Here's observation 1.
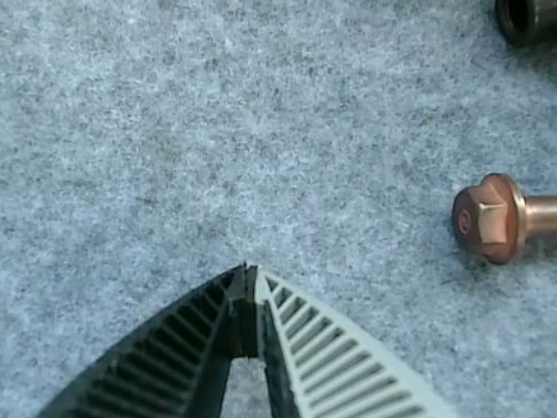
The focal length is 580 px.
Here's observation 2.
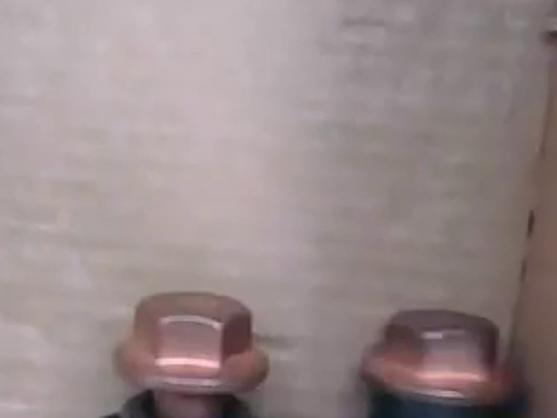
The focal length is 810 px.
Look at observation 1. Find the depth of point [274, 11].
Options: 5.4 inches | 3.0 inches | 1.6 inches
5.4 inches
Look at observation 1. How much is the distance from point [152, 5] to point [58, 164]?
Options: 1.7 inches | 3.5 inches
1.7 inches
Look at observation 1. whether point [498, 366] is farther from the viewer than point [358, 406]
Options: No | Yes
Yes
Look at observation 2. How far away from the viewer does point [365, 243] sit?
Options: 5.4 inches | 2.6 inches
5.4 inches
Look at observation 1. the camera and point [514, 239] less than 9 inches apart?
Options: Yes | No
Yes
